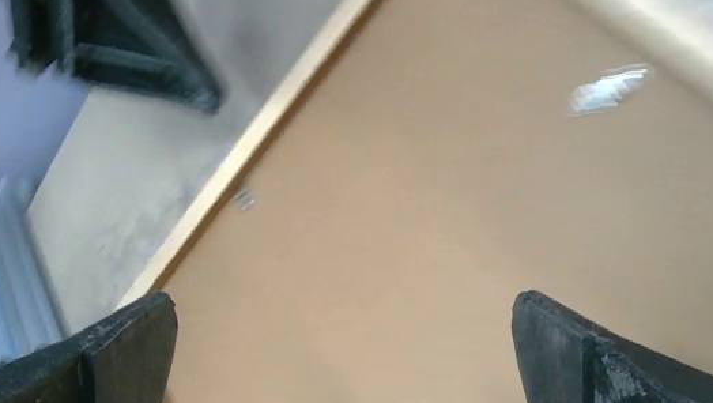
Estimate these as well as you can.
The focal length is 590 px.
the surface at (x=328, y=338) depth from viewpoint: 0.284 m.
the surface at (x=125, y=324) depth: 0.116 m.
sensor-to-surface at (x=193, y=293) distance: 0.349 m.
the surface at (x=242, y=53) or the surface at (x=591, y=11) nearer camera: The surface at (x=591, y=11).
sensor-to-surface at (x=7, y=311) distance: 0.509 m.
depth to the surface at (x=335, y=245): 0.292 m.
dist the surface at (x=7, y=311) to the surface at (x=328, y=338): 0.372 m.
